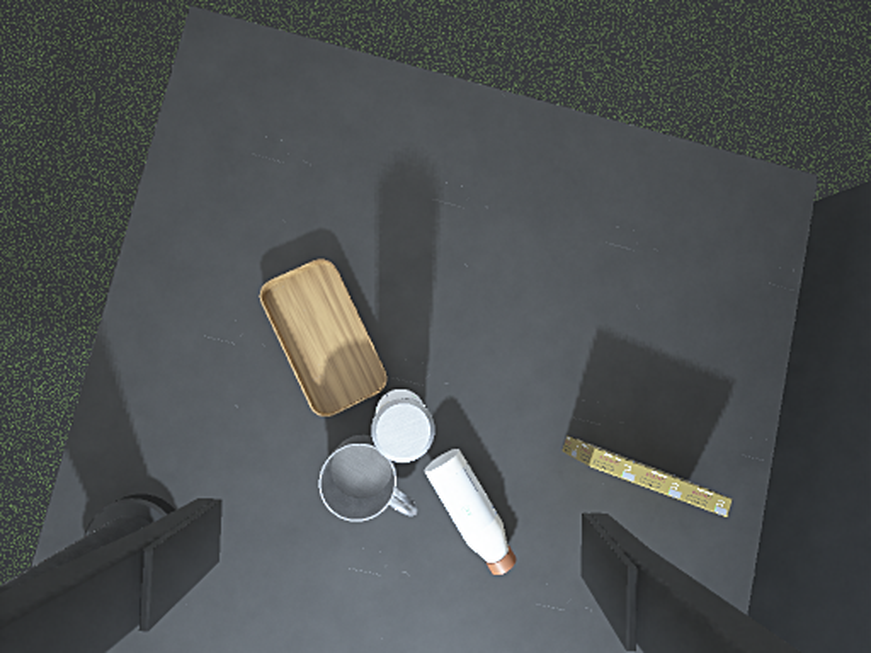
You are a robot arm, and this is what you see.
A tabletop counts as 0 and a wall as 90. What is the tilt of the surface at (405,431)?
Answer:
0 degrees
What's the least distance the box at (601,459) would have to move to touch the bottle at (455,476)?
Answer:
9.9 centimeters
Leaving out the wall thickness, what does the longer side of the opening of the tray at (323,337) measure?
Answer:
15.4 centimeters
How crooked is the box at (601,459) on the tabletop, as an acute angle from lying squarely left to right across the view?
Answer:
21 degrees
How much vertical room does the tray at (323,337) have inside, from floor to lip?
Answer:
2.0 centimeters
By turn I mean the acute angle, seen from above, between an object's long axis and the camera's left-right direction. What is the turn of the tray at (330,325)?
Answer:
64 degrees
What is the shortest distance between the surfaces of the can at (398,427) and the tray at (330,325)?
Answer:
0.6 centimeters
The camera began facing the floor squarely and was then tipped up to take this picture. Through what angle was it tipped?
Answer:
6 degrees
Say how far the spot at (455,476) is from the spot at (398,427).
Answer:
12.5 centimeters
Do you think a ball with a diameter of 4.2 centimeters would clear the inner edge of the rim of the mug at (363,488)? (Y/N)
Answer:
Y
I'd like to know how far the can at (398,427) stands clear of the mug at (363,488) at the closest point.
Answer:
0.8 centimeters
